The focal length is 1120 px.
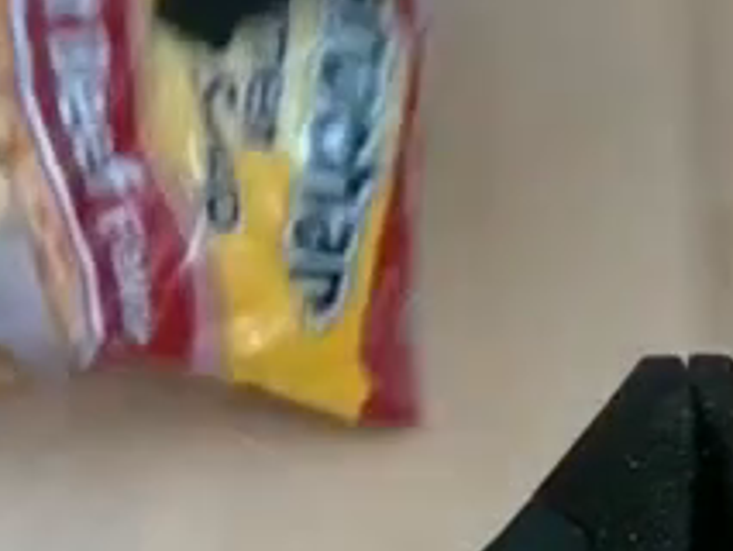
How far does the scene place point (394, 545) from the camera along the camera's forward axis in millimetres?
216

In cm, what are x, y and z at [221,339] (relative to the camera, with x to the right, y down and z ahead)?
(-2.3, 1.0, 19.7)

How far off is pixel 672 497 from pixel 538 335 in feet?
0.539

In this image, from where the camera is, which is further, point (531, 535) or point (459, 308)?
point (459, 308)

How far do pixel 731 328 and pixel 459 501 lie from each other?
74mm

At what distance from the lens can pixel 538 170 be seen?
0.252 metres

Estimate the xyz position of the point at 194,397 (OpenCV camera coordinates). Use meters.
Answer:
(-0.031, 0.023, 0.224)

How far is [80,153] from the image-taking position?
0.181 meters

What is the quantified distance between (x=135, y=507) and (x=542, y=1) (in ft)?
0.489

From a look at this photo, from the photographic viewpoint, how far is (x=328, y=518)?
217 millimetres

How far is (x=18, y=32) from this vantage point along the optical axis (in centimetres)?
17.8

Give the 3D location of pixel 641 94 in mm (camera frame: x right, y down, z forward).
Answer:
(68, -44, 264)

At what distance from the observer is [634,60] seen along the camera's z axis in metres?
0.268

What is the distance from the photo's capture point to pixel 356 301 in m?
0.207

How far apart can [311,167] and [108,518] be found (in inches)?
2.88

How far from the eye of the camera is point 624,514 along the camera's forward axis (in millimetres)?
71

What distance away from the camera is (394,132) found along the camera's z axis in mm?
206

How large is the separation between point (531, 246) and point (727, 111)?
0.066m

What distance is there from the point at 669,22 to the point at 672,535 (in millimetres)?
229
